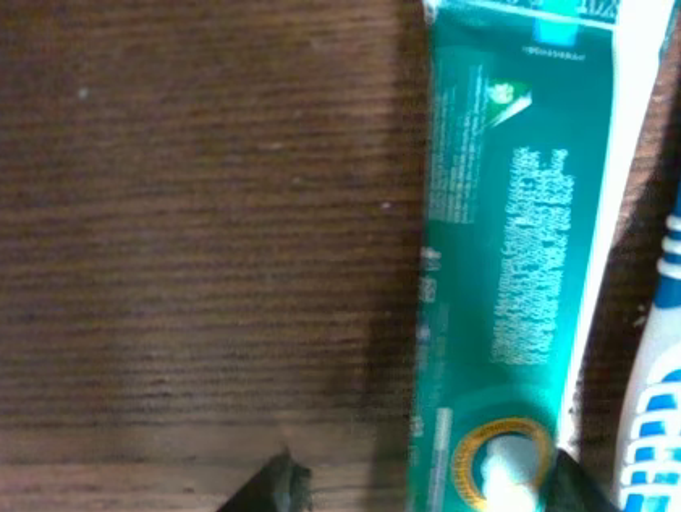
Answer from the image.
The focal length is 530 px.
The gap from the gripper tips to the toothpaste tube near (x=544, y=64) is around 7.2 centimetres.
